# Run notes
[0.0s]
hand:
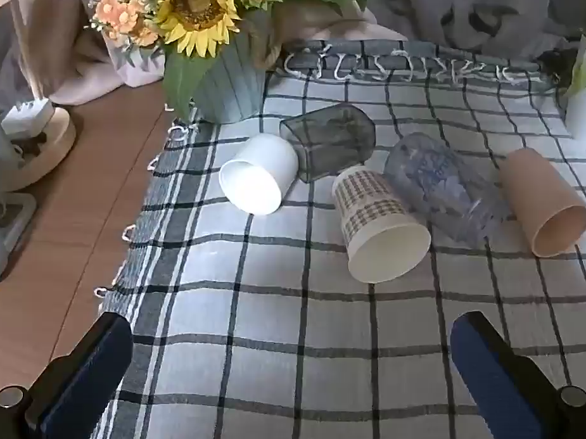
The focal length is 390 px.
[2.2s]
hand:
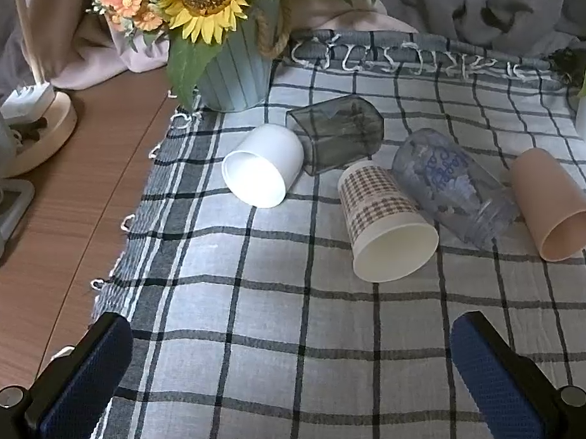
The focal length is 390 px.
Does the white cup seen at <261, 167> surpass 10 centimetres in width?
No.
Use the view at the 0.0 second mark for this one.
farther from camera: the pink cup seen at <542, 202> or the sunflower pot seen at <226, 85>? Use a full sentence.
Of the pink cup seen at <542, 202> and the sunflower pot seen at <226, 85>, the one farther from the camera is the sunflower pot.
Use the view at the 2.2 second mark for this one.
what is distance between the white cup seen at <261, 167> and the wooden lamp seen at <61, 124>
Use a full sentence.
The straight-line distance between the white cup seen at <261, 167> and the wooden lamp seen at <61, 124> is 33.3 centimetres.
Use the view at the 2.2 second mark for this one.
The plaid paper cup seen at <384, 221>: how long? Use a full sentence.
The physical length of the plaid paper cup seen at <384, 221> comes to roughly 10.2 centimetres.
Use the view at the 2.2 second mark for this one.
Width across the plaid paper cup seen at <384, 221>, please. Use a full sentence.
The real-world width of the plaid paper cup seen at <384, 221> is close to 6.1 centimetres.
